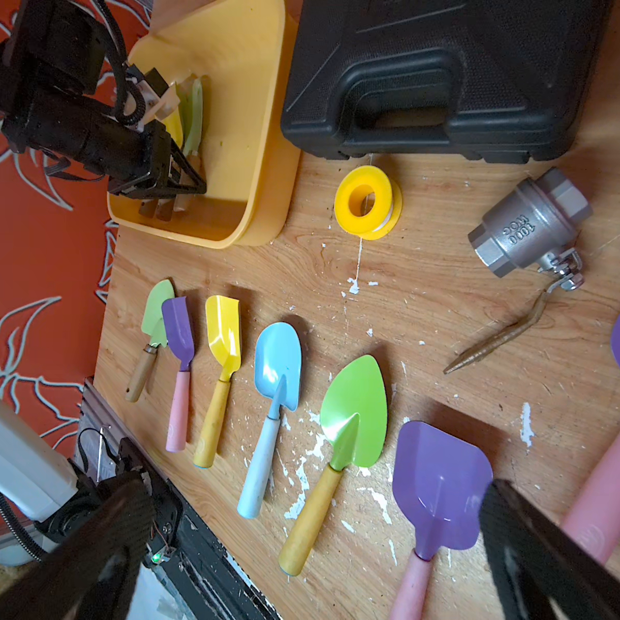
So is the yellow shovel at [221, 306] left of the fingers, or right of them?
left
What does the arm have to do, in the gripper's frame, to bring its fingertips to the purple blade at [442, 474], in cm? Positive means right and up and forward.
(+9.8, -14.7, +12.6)
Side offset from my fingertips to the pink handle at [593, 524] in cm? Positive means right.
+15.8
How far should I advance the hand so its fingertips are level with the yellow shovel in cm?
32.8
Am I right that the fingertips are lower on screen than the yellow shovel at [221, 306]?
Yes
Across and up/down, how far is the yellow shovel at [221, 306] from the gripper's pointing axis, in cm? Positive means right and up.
(-12.3, -11.3)
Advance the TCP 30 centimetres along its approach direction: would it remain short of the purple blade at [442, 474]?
No
